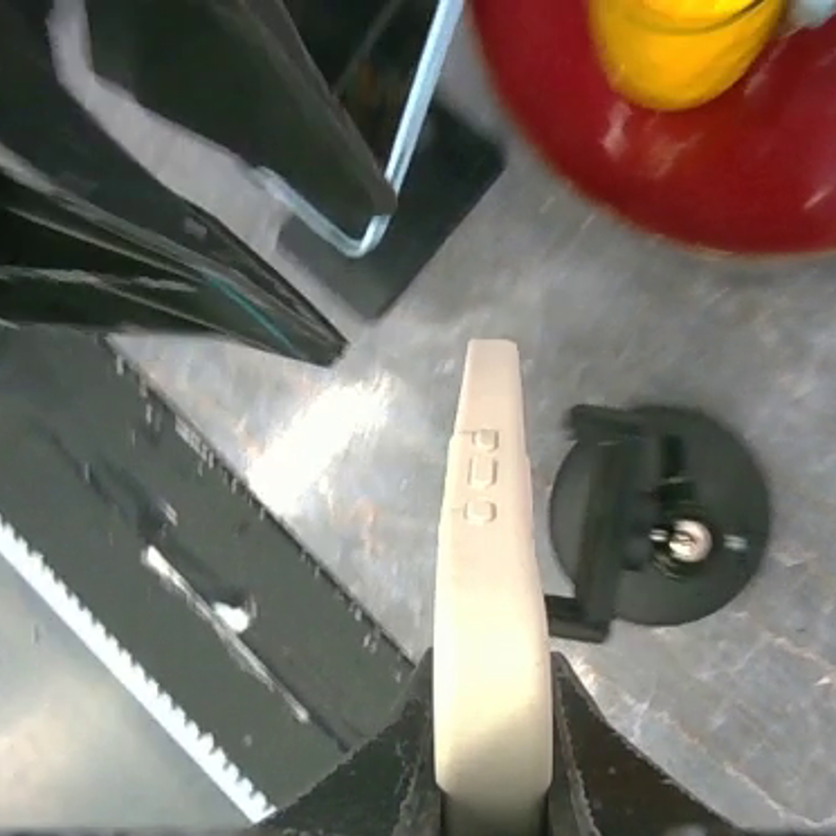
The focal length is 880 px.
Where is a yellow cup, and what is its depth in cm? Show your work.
Pixel: (668, 55)
Edges: (601, 55), (756, 55)
Apparent span = 756 - 601 = 155 px
True span ≈ 7.1 cm
Distance from the camera = focal length × true span / apparent span = 880 × 7.1 / 155 = 40.3 cm
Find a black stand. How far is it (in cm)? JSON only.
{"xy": [630, 538], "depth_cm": 27.3}
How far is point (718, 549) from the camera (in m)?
0.441
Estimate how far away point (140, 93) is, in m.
0.209
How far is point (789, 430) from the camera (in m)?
0.446
